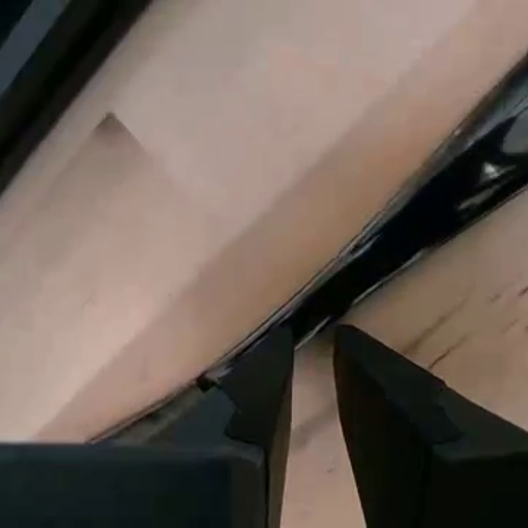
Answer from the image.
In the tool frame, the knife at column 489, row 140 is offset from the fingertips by 3.1 cm to the right, 4.8 cm up and 0.4 cm back.
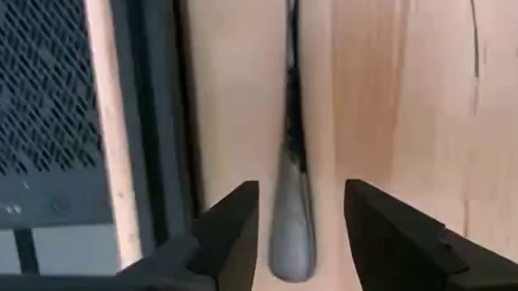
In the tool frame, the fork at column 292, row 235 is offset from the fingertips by 0.2 cm to the left, 3.1 cm down and 2.7 cm forward.
